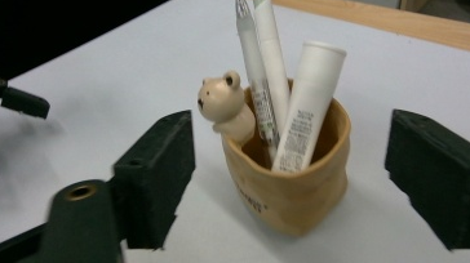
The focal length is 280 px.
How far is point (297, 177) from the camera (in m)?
0.134
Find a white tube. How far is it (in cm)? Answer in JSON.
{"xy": [309, 105], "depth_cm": 15.0}
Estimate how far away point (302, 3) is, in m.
0.481
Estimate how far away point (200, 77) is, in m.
0.336
